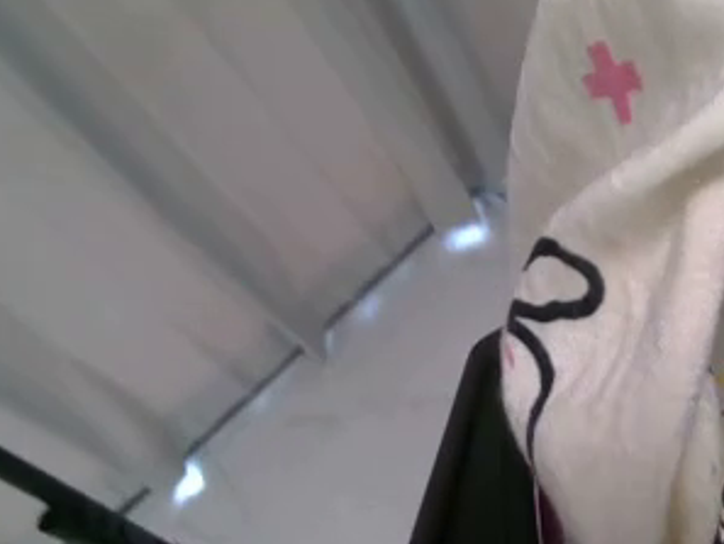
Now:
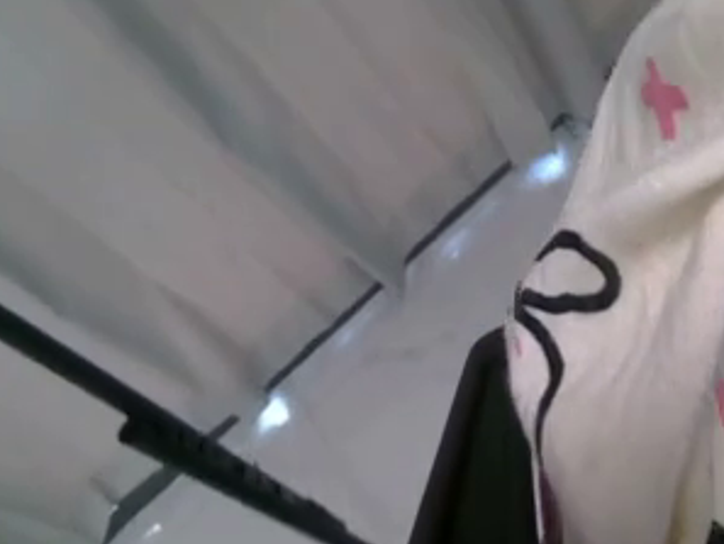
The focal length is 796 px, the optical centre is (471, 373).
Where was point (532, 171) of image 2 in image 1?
[451, 238]
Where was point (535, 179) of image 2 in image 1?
[453, 245]
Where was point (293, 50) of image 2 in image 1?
[213, 126]
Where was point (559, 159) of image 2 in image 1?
[479, 225]
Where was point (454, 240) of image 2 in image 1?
[371, 306]
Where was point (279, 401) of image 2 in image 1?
[195, 470]
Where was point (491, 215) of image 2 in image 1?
[408, 283]
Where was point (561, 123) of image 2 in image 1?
[477, 193]
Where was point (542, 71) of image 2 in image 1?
[455, 148]
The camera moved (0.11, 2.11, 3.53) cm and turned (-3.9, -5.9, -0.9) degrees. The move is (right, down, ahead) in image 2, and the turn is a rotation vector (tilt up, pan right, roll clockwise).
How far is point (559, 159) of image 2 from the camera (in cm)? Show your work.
Match in image 1: (479, 225)
Lens distortion: small
Without the rotation = (479, 225) rotated by (3.9, 5.9, 0.9) degrees = (565, 168)
Disparity in y = 168 - 159 = 9 px, too small to triangulate
Estimated depth ≈ 162.9 cm
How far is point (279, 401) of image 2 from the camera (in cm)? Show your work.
Match in image 1: (195, 470)
Lens distortion: small
Without the rotation = (195, 470) rotated by (3.9, 5.9, 0.9) degrees = (284, 410)
Disparity in y = 410 - 401 = 9 px, too small to triangulate
Estimated depth ≈ 165.6 cm
